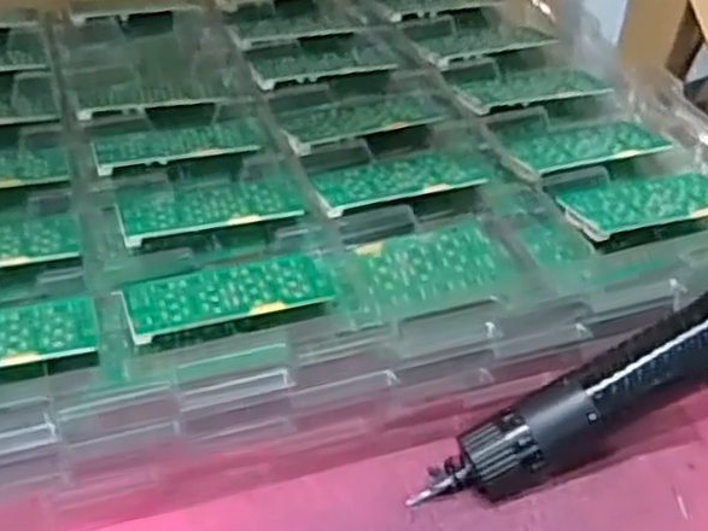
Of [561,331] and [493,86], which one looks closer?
[561,331]

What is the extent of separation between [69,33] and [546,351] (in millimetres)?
415

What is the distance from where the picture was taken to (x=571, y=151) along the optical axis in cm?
52.0

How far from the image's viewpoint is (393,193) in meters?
0.480

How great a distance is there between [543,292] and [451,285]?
47 mm

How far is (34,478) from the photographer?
1.260 ft

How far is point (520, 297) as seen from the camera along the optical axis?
1.488 feet

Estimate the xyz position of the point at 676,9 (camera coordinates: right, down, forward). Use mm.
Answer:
(696, -554, 1925)

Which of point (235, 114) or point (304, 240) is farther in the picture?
point (235, 114)

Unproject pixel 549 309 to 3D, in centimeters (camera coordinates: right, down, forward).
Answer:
(9.9, 2.2, 44.9)

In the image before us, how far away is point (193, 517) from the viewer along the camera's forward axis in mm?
406

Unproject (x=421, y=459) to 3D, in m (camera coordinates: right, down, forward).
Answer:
(0.033, 0.095, 0.434)

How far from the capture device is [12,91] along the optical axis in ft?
1.860

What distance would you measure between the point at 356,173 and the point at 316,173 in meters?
0.023

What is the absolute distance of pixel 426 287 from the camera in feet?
1.476

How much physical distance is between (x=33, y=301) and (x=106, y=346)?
5.3 cm

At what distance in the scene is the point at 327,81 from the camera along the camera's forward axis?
589 millimetres

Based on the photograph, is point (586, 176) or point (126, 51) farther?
point (126, 51)

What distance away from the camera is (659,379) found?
413mm

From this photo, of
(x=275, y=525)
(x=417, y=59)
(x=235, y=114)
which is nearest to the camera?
(x=275, y=525)

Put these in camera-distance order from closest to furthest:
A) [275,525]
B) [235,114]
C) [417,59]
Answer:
1. [275,525]
2. [235,114]
3. [417,59]

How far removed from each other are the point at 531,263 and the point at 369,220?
88 millimetres

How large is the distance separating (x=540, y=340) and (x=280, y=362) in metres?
0.138
